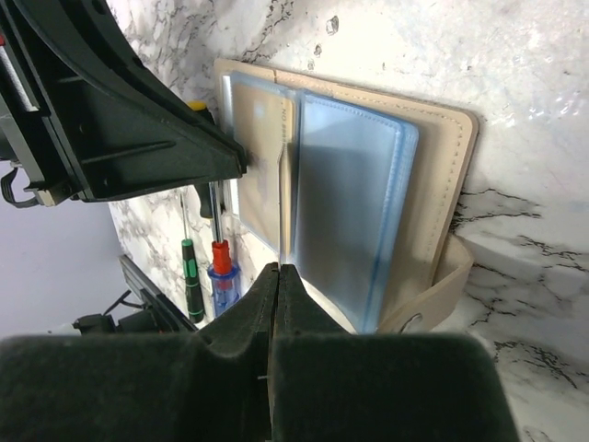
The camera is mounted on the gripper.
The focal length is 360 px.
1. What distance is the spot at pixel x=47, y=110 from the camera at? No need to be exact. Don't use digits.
seventeen centimetres
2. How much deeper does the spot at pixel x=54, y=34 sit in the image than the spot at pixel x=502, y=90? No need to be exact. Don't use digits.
six centimetres
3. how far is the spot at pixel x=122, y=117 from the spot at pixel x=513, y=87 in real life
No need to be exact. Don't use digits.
seventeen centimetres
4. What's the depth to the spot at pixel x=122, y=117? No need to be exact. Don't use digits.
eighteen centimetres
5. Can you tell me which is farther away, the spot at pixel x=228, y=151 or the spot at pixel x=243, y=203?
the spot at pixel x=243, y=203
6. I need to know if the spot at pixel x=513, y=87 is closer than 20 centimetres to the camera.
yes
